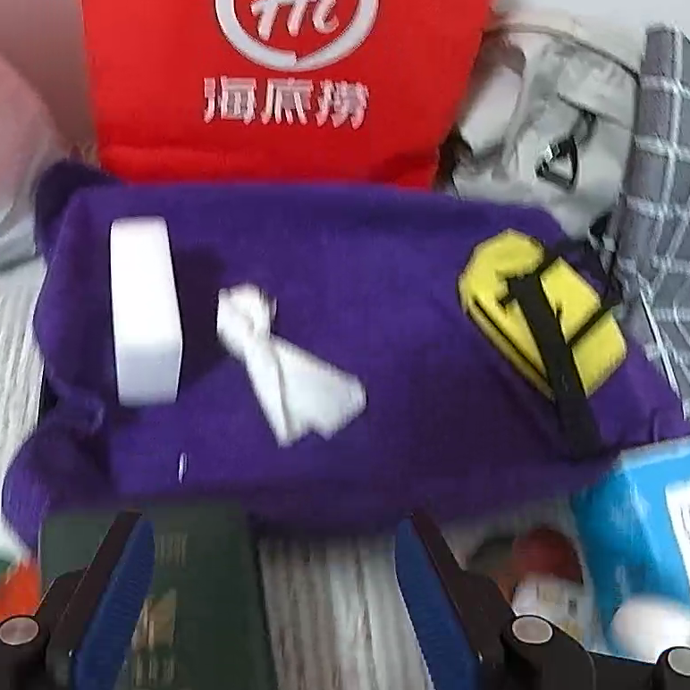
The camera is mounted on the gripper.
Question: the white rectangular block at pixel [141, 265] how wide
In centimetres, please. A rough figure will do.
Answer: Roughly 3 centimetres

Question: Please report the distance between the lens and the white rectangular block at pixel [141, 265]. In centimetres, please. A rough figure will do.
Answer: Roughly 25 centimetres

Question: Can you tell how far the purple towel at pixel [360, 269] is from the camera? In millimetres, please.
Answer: Roughly 340 millimetres

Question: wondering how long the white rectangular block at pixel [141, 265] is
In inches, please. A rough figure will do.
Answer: Roughly 4 inches

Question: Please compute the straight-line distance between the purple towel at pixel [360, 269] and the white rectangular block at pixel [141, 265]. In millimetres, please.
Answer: Roughly 147 millimetres

